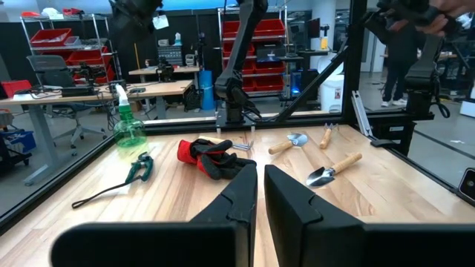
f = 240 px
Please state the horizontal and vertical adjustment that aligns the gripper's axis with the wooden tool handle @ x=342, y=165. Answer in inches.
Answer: Right: 7.7 inches; down: 6.5 inches.
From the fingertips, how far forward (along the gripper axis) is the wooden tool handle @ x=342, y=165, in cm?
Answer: Roughly 33.7 centimetres.
